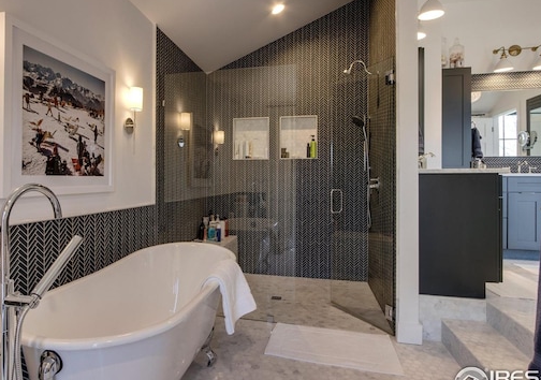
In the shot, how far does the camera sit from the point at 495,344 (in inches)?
79.7

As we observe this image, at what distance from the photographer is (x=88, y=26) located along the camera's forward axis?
1.94 meters

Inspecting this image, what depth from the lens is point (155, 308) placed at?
7.07ft

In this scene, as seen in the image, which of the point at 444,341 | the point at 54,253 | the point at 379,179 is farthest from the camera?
the point at 379,179

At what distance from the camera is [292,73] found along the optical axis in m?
3.00

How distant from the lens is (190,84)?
312cm

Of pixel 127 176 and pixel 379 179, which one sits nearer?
pixel 127 176

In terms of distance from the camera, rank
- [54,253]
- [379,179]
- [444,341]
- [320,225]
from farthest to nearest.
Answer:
[320,225], [379,179], [444,341], [54,253]

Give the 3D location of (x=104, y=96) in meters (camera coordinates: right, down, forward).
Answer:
(-1.19, -0.67, 2.09)

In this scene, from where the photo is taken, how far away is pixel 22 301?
0.87 metres

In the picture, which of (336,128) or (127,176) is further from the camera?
(336,128)

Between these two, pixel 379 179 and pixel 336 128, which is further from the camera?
pixel 336 128

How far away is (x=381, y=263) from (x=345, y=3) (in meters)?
2.84

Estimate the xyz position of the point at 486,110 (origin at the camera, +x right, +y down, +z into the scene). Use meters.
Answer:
(2.69, -1.00, 4.15)

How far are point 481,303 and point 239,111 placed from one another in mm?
2501

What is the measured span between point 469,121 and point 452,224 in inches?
70.3

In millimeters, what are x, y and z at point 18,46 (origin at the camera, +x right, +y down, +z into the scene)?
(-1279, -727, 1448)

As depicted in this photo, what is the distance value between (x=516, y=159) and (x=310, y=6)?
318 cm

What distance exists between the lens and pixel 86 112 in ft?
6.27

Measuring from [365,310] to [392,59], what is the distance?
7.05 ft

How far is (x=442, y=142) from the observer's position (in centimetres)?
357

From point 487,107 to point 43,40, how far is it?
4.71 m

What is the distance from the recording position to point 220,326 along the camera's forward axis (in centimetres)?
251
